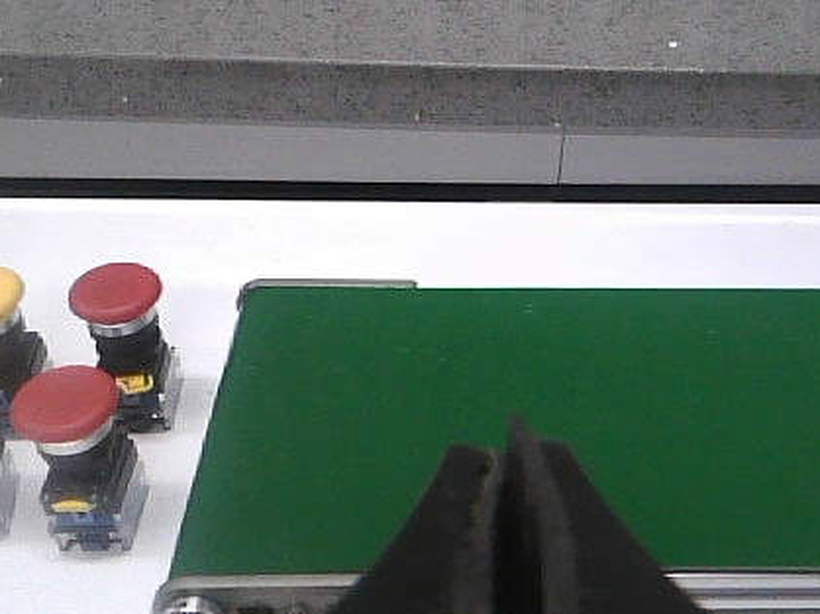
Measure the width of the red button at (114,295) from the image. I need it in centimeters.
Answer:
3.7 centimeters.
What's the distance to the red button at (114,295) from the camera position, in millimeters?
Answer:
414 millimeters.
